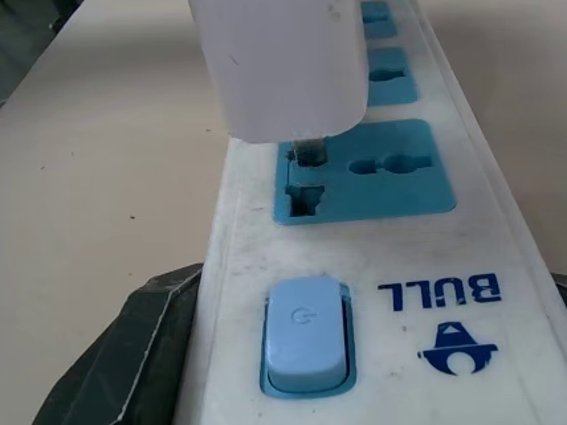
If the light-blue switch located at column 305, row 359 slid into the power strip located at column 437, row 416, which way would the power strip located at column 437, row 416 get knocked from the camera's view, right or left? right
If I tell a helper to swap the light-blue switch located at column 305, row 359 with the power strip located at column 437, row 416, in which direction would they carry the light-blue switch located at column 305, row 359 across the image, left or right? right
